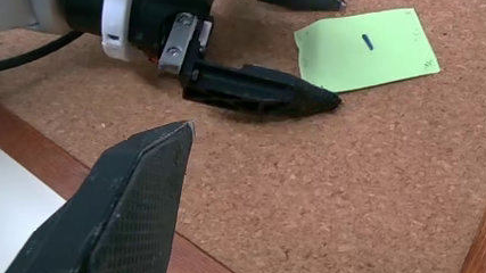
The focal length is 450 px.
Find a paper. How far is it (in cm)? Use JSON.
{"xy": [338, 61], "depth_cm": 24.9}
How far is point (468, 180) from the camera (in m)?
0.203
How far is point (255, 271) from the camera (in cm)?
18.7
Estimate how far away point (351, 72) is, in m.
0.244
